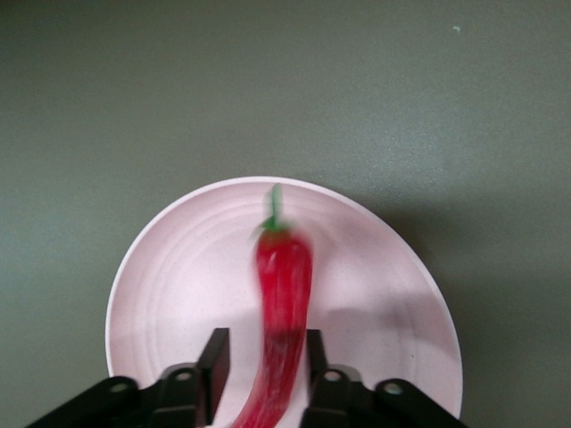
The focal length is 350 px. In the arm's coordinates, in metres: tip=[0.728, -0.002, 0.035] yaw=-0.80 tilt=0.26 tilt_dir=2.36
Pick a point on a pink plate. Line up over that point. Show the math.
Pink plate: pixel (178, 277)
Where the gripper would land: (273, 338)
Gap right in the picture ≈ -0.063 m
Gap up in the picture ≈ 0.024 m
Picture right, in the arm's axes = (cos(yaw), sin(yaw)) = (cos(-0.80), sin(-0.80)) = (0.697, -0.717)
Picture up, in the arm's axes = (-sin(yaw), cos(yaw)) = (0.717, 0.697)
Move = gap right × picture right + gap up × picture up = -0.063 × (0.697, -0.717) + 0.024 × (0.717, 0.697) = (-0.027, 0.062) m
New position = tip + move = (0.728, -0.002) + (-0.027, 0.062) = (0.701, 0.060) m
Length of the move = √((-0.027)² + 0.062²) = 0.068 m
Lined up before the move (within 0.02 m)? 0.068 ≥ 0.02, so no
